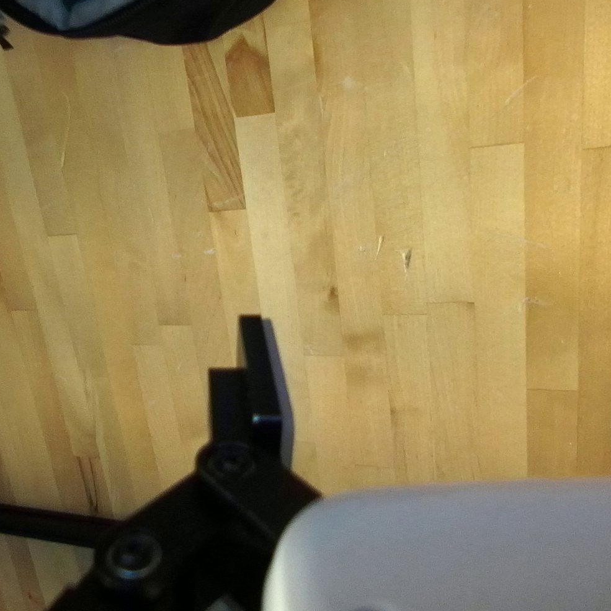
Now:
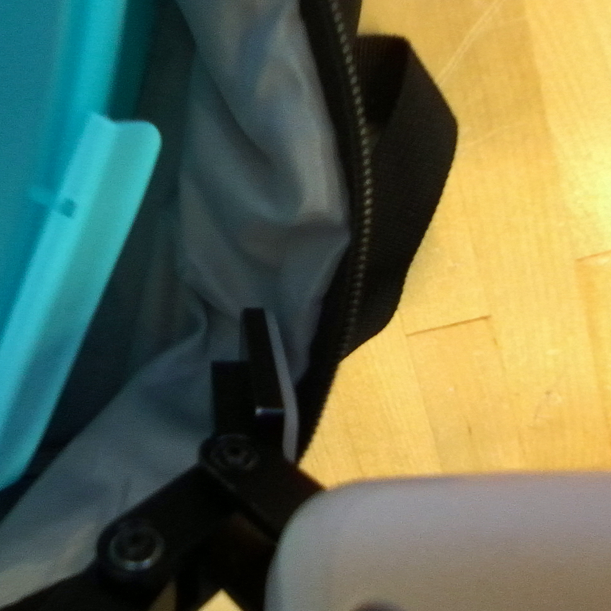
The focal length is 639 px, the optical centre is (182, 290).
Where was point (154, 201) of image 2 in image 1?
out of view
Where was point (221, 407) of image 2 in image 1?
on the gripper
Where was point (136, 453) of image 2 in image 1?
out of view
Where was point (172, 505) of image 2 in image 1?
on the gripper
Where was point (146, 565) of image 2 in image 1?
on the gripper
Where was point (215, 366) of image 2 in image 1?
on the gripper
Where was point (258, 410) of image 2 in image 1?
on the gripper
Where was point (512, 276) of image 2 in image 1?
out of view
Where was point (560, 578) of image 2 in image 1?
on the gripper
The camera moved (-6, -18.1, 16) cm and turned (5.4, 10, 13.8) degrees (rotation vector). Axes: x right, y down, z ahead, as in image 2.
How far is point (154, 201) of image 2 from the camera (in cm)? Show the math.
Same point in image 1: out of view, so can't triangulate
Estimated depth ≈ 17.2 cm
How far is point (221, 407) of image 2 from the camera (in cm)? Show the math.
Same point in image 1: it moves with the camera, so can't triangulate
Estimated depth ≈ 12.2 cm
